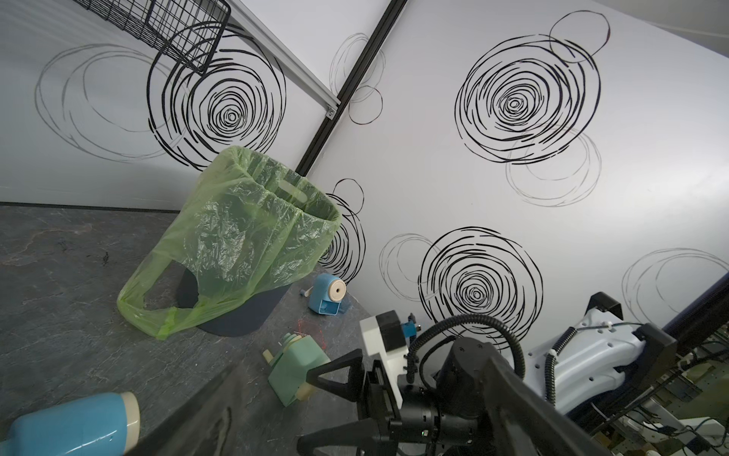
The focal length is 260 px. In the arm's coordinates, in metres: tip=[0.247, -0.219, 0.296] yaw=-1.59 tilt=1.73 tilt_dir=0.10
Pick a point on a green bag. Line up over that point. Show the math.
Green bag: at (254, 227)
Spot straight below the gripper: below the image
Error right in the image ≈ -0.107 m
Error up in the image ≈ 0.230 m
Image right, in the arm's axes = (cos(yaw), sin(yaw)) = (cos(-1.59), sin(-1.59)) = (-0.019, -1.000)
Image up, in the arm's axes = (-sin(yaw), cos(yaw)) = (1.000, -0.019)
Move = error right · image right + error up · image up = -0.107 · (-0.019, -1.000) + 0.230 · (1.000, -0.019) = (0.232, 0.103) m
Goal = tip + move = (0.247, -0.219) + (0.232, 0.103) = (0.479, -0.116) m
Distance to move = √(0.232² + 0.103²) = 0.254 m
Lined up before moving (within 0.02 m)? 0.254 ≥ 0.02, so no
